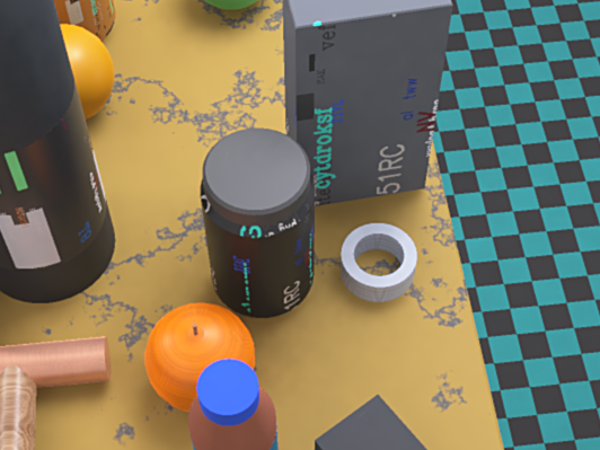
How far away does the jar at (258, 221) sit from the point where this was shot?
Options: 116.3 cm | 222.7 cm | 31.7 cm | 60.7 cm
60.7 cm
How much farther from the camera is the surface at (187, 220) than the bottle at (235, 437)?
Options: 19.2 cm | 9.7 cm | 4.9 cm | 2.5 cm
19.2 cm
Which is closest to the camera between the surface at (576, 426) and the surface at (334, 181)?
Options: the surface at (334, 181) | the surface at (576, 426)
the surface at (334, 181)
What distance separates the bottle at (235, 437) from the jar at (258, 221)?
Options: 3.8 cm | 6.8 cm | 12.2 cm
12.2 cm
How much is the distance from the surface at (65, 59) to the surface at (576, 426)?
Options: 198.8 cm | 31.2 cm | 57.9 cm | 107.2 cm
107.2 cm
